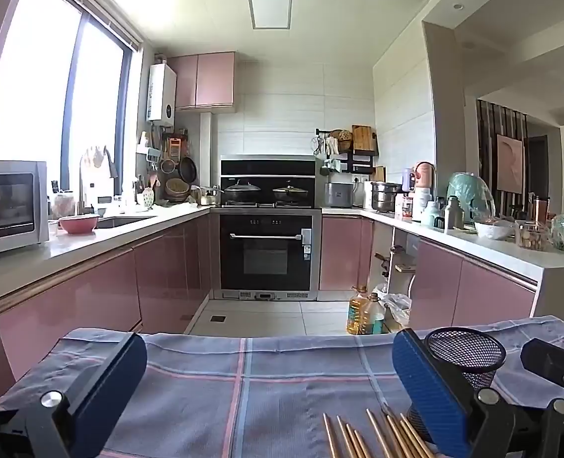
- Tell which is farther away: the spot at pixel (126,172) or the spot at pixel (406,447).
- the spot at pixel (126,172)
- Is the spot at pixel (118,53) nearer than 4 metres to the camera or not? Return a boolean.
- true
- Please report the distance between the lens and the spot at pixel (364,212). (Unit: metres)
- 2.36 metres
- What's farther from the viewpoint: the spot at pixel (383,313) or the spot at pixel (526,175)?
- the spot at pixel (526,175)
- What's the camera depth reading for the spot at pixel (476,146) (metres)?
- 3.03 metres
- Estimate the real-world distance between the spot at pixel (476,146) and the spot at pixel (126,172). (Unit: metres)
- 3.70 metres
